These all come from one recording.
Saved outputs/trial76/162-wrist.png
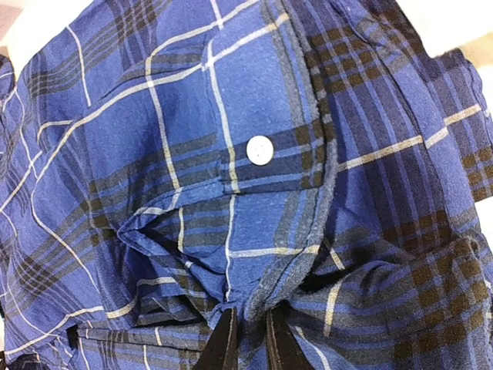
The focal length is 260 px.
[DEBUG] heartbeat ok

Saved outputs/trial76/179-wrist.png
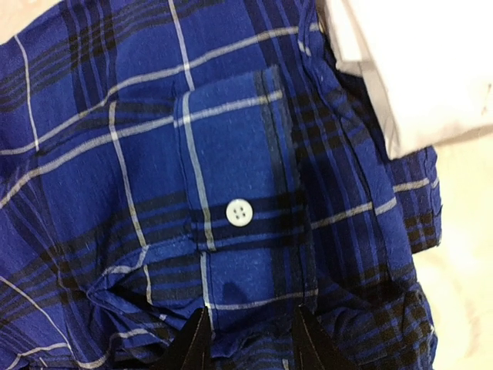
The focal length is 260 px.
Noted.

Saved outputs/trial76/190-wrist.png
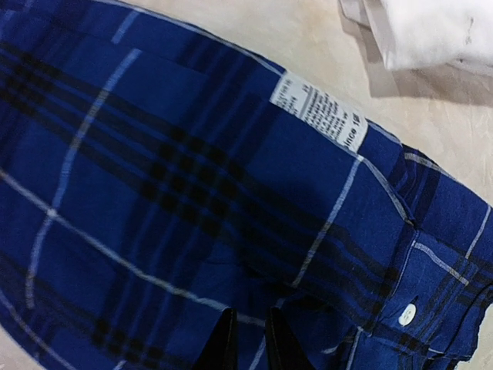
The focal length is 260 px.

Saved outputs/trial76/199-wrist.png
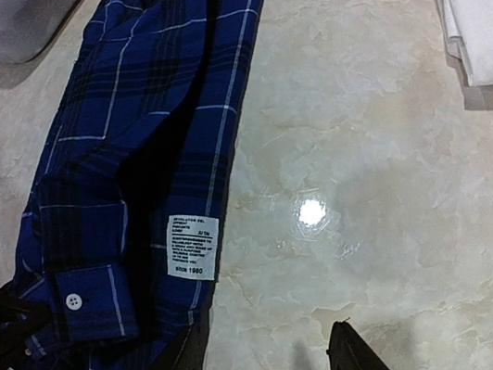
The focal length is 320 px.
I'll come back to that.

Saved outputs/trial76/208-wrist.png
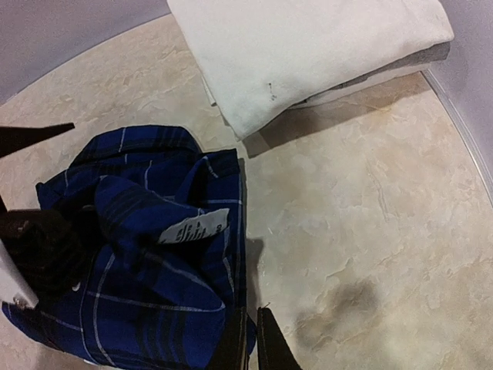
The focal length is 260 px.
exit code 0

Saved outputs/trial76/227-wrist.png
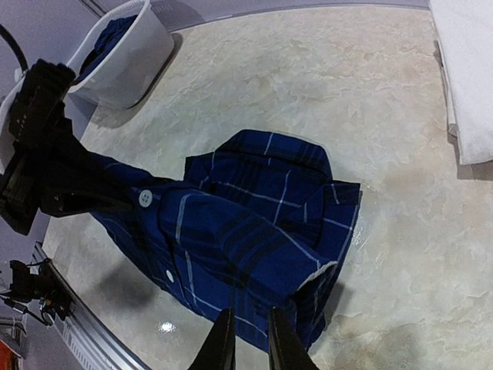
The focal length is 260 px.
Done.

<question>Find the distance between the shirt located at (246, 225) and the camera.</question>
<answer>Roughly 16.1 cm.</answer>
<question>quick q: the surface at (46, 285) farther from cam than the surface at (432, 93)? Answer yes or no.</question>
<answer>Yes.</answer>
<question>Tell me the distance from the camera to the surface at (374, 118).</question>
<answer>Roughly 30.9 cm.</answer>
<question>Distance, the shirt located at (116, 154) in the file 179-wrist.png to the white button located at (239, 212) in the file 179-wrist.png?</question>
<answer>Roughly 6.6 cm.</answer>
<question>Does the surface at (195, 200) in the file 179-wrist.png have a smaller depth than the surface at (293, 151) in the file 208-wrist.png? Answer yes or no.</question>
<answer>Yes.</answer>
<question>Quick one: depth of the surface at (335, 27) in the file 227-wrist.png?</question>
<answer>Roughly 38.8 cm.</answer>
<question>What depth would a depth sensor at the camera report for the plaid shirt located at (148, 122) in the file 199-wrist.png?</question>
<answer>Roughly 25.2 cm.</answer>
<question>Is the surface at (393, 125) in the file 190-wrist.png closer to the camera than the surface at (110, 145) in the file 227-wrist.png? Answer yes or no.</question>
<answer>Yes.</answer>
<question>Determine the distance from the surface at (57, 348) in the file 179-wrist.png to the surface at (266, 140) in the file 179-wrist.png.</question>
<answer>Roughly 21.6 cm.</answer>
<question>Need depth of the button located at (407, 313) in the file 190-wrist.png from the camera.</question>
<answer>Roughly 11.4 cm.</answer>
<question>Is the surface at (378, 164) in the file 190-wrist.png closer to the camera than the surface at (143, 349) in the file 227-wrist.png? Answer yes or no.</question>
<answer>Yes.</answer>
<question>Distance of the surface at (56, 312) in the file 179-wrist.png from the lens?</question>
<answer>Roughly 12.5 cm.</answer>
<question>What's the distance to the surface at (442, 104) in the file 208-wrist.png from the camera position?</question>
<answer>Roughly 25.3 cm.</answer>
